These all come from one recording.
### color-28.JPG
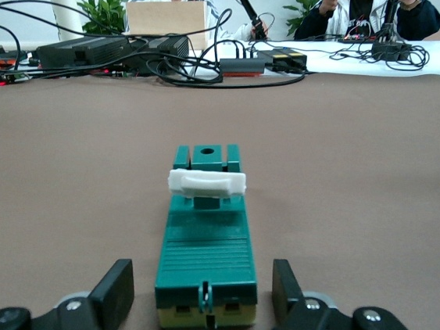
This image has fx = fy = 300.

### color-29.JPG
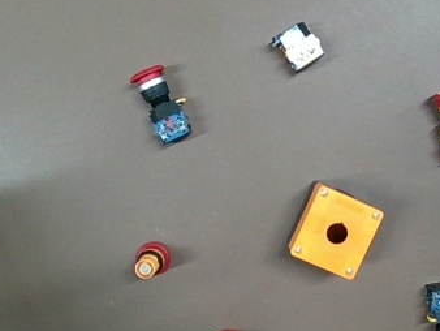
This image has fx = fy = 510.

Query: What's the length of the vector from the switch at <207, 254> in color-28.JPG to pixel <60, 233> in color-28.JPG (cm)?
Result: 11.6
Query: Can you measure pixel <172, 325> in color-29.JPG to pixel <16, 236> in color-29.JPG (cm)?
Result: 20.2
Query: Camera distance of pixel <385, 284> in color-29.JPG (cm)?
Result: 56.2
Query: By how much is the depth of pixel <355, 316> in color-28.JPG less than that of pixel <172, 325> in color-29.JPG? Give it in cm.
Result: 48.2
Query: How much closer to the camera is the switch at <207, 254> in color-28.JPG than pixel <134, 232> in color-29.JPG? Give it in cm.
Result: 43.9
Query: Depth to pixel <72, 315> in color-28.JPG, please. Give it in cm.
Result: 10.4
